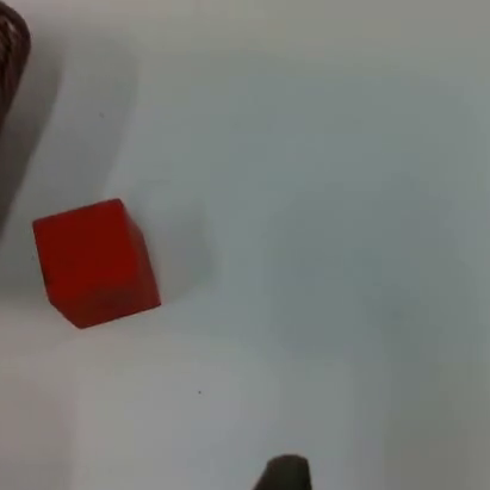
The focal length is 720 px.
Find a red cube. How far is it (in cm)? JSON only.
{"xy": [93, 261], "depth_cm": 38.7}
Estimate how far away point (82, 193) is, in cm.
45.7
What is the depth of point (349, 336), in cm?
42.1
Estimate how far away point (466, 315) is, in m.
0.425
